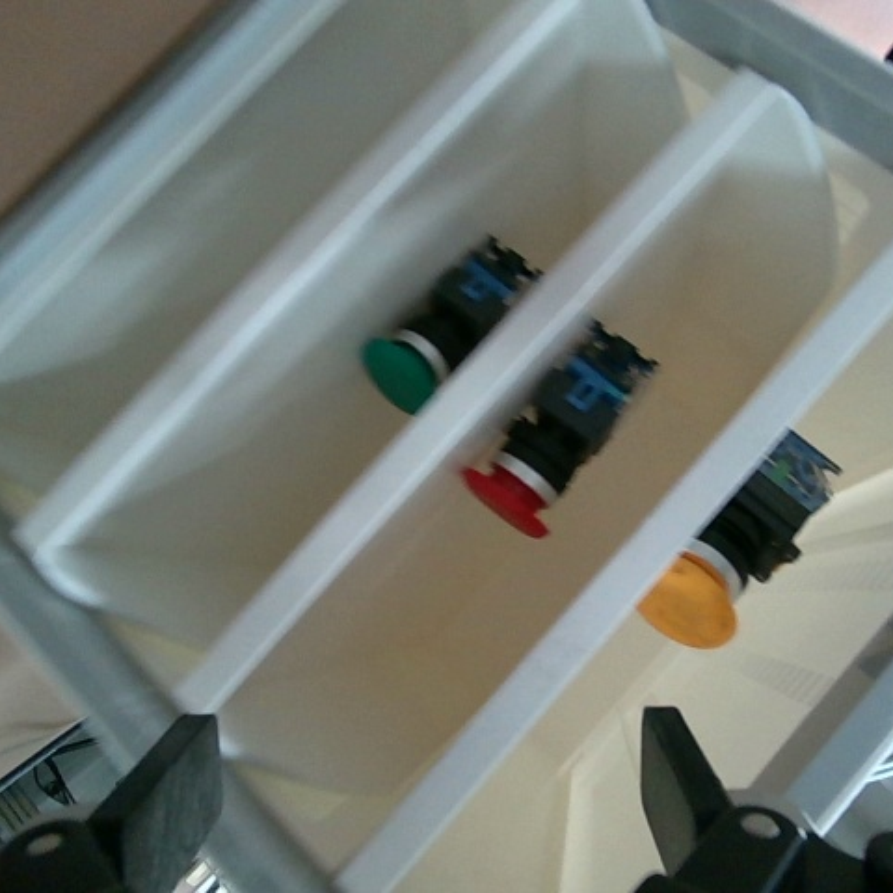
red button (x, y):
<533, 473>
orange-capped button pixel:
<713, 575>
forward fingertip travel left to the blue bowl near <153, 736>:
no blue bowl visible
